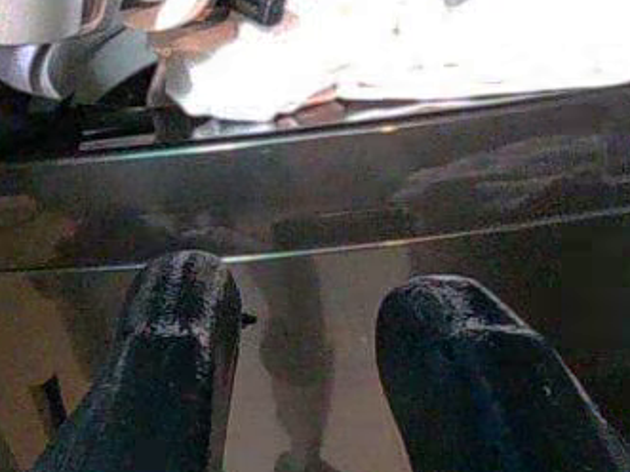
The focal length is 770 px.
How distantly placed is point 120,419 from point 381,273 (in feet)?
0.855

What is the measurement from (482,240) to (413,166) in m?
0.044

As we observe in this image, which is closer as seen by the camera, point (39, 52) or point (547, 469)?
point (547, 469)

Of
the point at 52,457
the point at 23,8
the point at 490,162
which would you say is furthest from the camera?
the point at 490,162

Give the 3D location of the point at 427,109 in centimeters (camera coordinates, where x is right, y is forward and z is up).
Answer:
(4.2, 29.6, 4.8)

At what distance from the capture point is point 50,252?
313 millimetres

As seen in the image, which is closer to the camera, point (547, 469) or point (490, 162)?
point (547, 469)

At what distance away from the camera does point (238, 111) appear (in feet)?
0.988

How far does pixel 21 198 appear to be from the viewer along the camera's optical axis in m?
0.299

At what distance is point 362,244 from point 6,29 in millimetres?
158

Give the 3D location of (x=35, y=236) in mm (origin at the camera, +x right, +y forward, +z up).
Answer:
(-115, 309, 0)

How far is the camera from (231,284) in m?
0.097

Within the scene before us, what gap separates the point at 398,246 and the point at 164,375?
9.86 inches

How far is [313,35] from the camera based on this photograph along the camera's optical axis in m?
0.307

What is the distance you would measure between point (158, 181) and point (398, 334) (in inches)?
8.64

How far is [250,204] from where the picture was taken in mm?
304

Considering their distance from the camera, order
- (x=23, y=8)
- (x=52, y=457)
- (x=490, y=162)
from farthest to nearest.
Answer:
(x=490, y=162), (x=23, y=8), (x=52, y=457)

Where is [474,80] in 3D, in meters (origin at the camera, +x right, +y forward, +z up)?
(0.062, 0.309, 0.061)

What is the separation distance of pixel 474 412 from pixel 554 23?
0.271 meters

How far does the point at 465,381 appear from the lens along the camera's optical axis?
7.4 centimetres

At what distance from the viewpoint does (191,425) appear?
0.214 ft

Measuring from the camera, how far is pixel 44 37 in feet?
0.750
